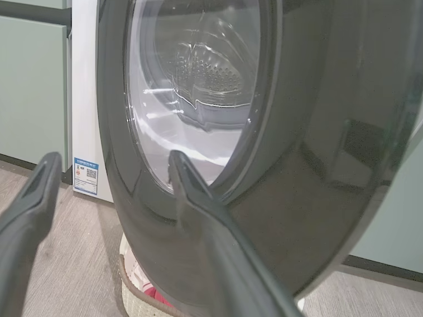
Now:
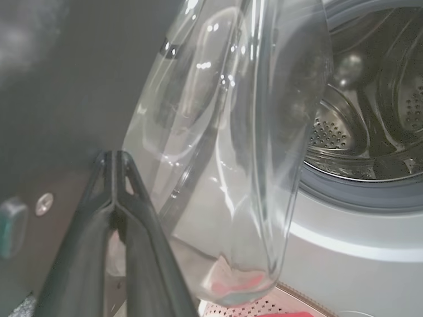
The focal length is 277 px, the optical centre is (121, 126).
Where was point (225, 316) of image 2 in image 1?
hidden
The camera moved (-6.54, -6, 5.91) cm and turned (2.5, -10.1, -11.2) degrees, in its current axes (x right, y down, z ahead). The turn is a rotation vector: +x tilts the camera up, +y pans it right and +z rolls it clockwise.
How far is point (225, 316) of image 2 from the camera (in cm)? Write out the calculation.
Match in image 1: hidden, so can't triangulate
Depth ≈ 51.2 cm
